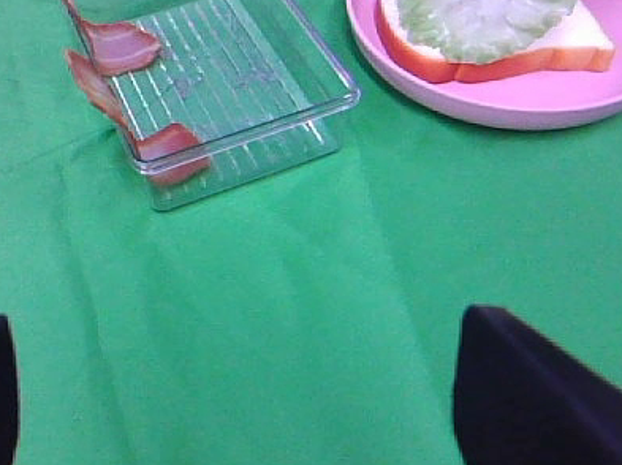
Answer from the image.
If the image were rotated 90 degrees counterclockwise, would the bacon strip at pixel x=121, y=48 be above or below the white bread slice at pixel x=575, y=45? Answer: below
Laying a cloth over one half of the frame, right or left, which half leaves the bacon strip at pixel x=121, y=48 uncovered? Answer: right
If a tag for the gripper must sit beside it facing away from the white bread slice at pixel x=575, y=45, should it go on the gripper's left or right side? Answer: left
